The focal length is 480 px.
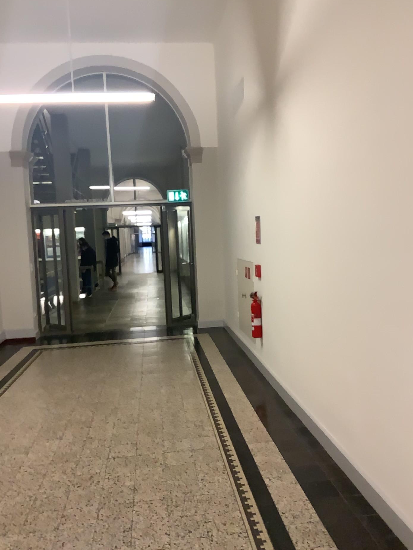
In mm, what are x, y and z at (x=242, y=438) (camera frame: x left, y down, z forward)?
(-268, 1223, 3593)

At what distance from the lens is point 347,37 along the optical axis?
2.69 meters

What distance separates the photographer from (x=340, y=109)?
2.83 metres

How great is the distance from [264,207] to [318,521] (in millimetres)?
2937

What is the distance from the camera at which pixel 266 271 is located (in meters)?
4.82

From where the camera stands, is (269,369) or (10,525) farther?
(269,369)

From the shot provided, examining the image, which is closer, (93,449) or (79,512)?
(79,512)

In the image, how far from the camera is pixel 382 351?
2508 millimetres

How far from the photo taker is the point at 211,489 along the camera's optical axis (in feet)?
9.56

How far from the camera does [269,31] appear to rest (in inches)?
169

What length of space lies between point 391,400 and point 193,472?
55.1 inches

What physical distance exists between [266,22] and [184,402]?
3.58 meters

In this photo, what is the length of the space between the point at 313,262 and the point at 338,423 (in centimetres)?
113

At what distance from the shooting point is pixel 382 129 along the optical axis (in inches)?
92.1

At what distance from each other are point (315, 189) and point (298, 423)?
187cm

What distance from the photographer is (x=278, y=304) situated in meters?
4.53

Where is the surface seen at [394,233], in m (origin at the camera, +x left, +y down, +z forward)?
(-0.90, -0.20, 2.30)

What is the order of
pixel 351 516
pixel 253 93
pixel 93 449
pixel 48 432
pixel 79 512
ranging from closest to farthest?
pixel 351 516 < pixel 79 512 < pixel 93 449 < pixel 48 432 < pixel 253 93

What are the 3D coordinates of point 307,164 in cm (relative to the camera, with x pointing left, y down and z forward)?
(-74, -81, 349)

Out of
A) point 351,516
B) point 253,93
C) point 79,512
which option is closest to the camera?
point 351,516

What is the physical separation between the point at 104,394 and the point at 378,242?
10.6 ft

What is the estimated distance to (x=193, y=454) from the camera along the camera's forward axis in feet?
11.1
